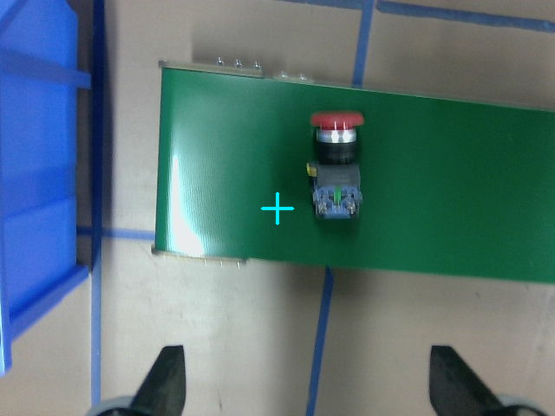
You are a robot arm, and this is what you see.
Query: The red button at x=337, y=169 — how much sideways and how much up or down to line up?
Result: 1.2 inches to the right / 2.8 inches up
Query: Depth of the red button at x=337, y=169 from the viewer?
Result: 12.4 inches
